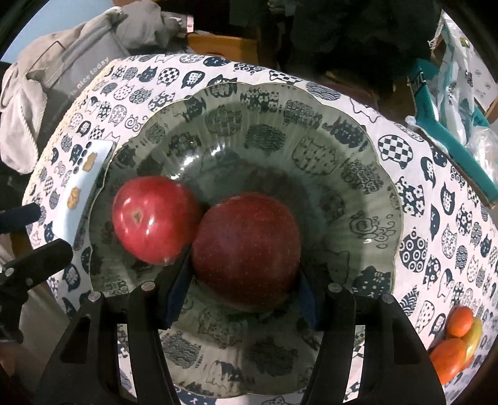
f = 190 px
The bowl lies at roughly 14.6 cm from the camera.
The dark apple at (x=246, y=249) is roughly 5.8 cm across.
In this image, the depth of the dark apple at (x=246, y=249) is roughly 8.7 cm.
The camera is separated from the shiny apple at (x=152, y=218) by 12.1 cm.
